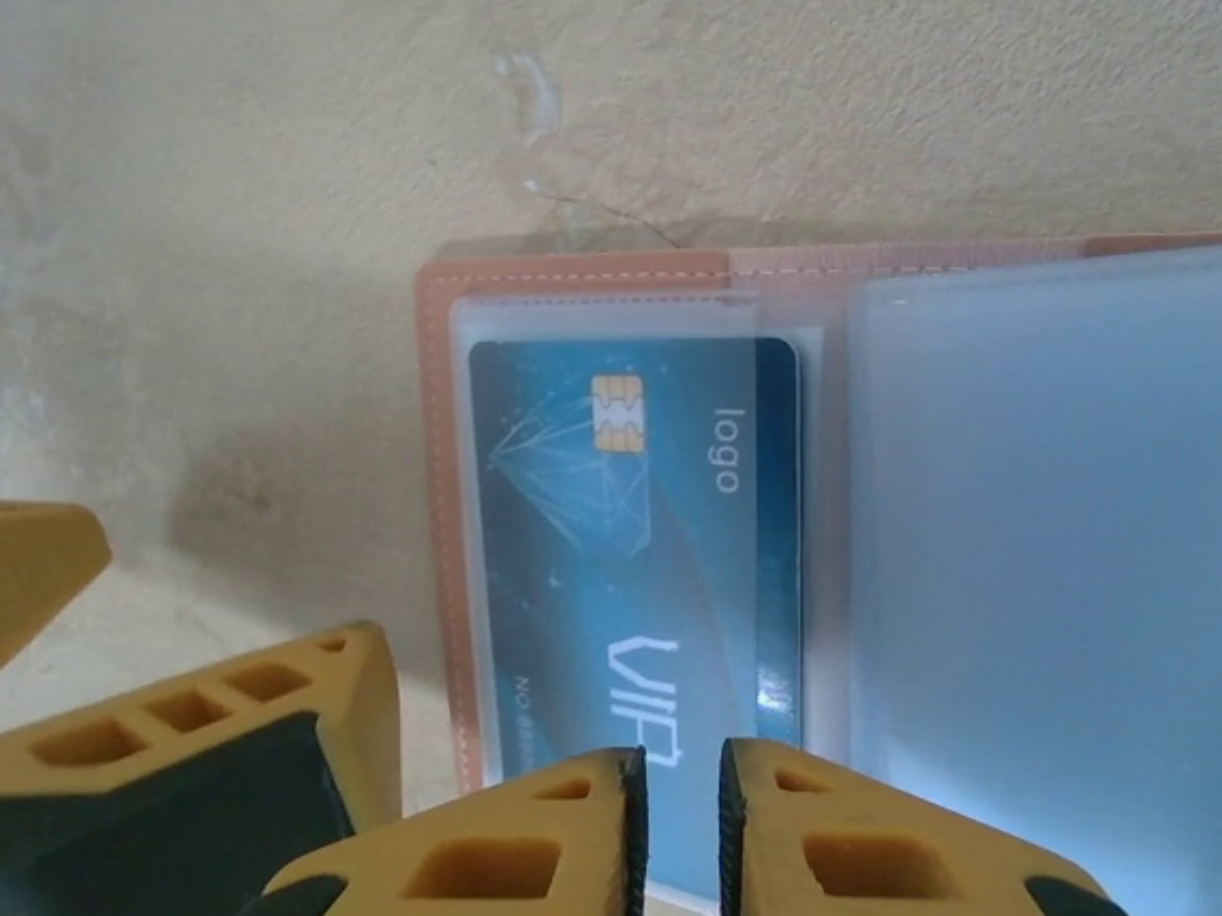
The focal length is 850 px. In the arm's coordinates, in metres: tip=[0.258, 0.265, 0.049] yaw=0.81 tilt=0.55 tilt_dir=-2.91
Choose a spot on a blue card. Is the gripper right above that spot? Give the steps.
Blue card: at (643, 546)
Going straight down, the gripper lands at: (783, 681)
Error right in the picture ~ -0.022 m
Error up in the picture ~ 0.018 m
Picture right, in the arm's axes = (cos(yaw), sin(yaw)) = (cos(0.81), sin(0.81)) = (0.689, 0.724)
Picture up, in the arm's axes = (-sin(yaw), cos(yaw)) = (-0.724, 0.689)
Move = error right * picture right + error up * picture up = -0.022 * (0.689, 0.724) + 0.018 * (-0.724, 0.689) = (-0.028, -0.004) m
Target = tip + move = (0.258, 0.265) + (-0.028, -0.004) = (0.230, 0.261) m
Length of the move = sqrt((-0.028)**2 + (-0.004)**2) = 0.028 m
Lined up (within 0.02 m)? 0.028 >= 0.02, so no
